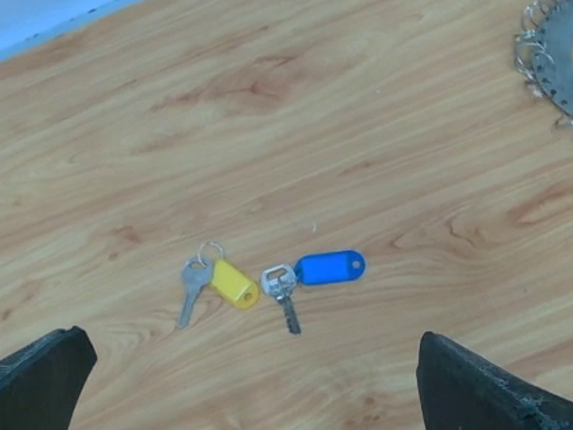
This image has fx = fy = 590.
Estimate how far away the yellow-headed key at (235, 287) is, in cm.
43.1
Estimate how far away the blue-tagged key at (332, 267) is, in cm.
40.2
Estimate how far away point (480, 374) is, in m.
0.119
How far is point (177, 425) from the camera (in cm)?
39.7
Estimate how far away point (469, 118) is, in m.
0.434
